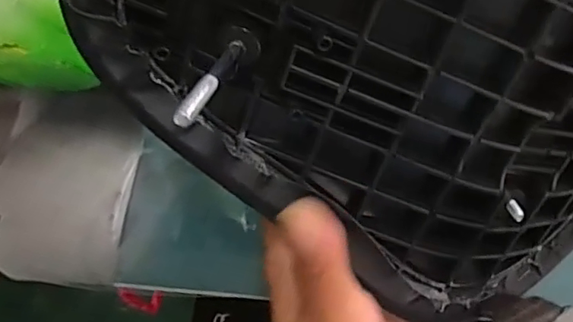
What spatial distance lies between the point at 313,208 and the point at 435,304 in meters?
0.09

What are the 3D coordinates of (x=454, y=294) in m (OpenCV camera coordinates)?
(0.080, 0.063, 0.244)

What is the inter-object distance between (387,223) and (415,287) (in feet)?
0.11

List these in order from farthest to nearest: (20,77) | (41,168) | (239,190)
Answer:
1. (41,168)
2. (20,77)
3. (239,190)

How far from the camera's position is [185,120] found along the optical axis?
5.91 inches

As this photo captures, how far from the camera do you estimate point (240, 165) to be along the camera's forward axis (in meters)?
0.22

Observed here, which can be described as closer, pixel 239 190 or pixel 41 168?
pixel 239 190

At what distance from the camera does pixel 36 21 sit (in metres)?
0.23

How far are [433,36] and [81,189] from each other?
0.23 metres

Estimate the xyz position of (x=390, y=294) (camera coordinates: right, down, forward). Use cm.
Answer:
(4.7, 5.8, 23.3)

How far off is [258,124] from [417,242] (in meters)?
0.08

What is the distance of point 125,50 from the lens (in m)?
0.21

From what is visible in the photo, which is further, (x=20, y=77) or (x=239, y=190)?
(x=20, y=77)

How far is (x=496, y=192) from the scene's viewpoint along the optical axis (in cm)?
20.4

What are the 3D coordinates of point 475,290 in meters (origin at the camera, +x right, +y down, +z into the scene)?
(0.091, 0.062, 0.246)

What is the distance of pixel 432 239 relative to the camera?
22.6 centimetres

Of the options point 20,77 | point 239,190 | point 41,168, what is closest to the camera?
point 239,190

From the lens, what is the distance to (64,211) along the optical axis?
0.33 m

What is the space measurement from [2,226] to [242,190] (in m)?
0.18

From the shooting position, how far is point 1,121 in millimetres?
344

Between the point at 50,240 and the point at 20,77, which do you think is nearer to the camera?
the point at 20,77

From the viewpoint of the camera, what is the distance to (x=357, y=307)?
0.699ft

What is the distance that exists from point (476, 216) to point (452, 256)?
1.14 inches
